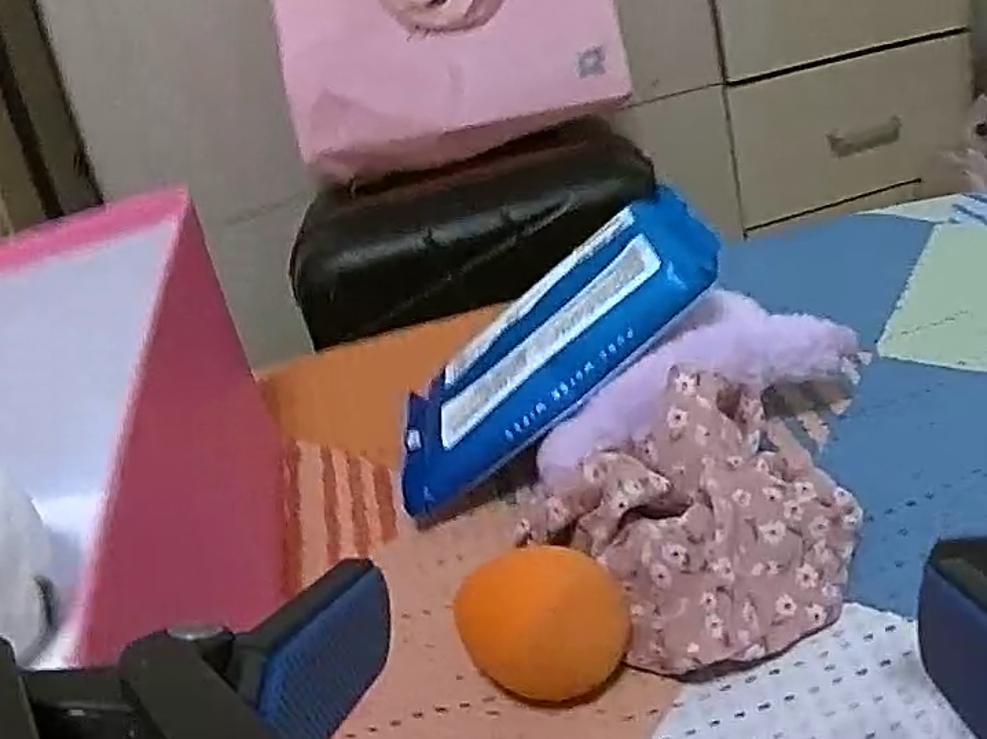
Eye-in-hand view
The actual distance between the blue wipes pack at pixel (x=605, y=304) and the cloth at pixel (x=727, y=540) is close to 9 cm.
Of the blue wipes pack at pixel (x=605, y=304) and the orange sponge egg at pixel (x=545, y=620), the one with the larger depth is the blue wipes pack.
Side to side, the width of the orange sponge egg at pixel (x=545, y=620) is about 4 cm.
